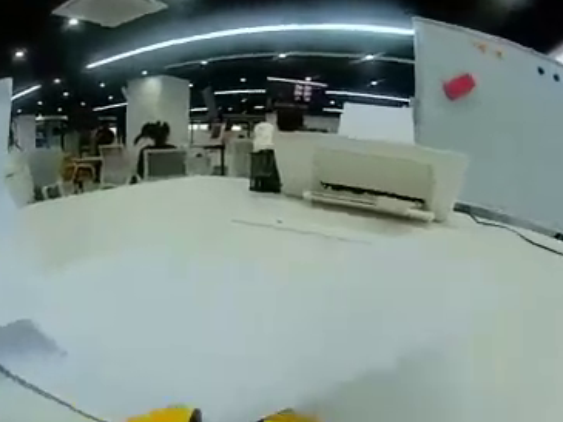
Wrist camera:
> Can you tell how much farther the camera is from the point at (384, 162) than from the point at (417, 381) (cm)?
Around 51.8 centimeters.
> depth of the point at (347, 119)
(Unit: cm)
Around 94.5 centimeters.
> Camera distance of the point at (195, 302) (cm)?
Around 20.7 centimeters.
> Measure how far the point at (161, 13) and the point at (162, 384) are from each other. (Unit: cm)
Around 417.1 centimeters.
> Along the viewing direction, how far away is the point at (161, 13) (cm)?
Around 319.4 centimeters.
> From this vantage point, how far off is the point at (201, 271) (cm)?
Around 26.1 centimeters.
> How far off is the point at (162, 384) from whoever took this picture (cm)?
Around 12.3 centimeters.
